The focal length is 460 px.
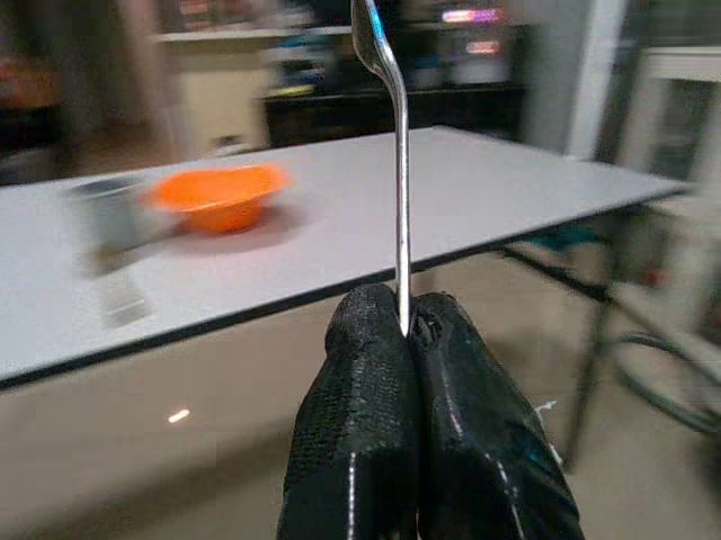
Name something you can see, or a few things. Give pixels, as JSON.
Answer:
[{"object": "orange bowl", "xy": [220, 196]}, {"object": "grey cup", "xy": [105, 217]}]

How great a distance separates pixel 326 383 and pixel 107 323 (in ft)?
1.417

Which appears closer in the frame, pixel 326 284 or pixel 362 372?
pixel 362 372

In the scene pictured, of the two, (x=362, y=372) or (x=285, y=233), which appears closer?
(x=362, y=372)

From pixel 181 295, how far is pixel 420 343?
17.21 inches

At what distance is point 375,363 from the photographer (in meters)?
0.067

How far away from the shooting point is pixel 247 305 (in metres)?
0.444

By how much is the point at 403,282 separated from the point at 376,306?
0.052 ft

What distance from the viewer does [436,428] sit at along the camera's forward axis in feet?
0.197

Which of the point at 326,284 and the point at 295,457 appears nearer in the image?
the point at 295,457

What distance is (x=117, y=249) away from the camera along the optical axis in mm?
543

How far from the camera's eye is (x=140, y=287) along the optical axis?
1.591 ft

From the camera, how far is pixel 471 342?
72 millimetres

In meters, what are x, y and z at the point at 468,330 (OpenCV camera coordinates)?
(0.017, 0.009, 0.076)

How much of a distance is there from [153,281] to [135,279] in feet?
0.079

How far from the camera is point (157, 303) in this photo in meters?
0.455

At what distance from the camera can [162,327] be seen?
415mm

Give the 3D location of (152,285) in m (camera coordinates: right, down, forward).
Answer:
(-0.226, 0.013, 0.489)
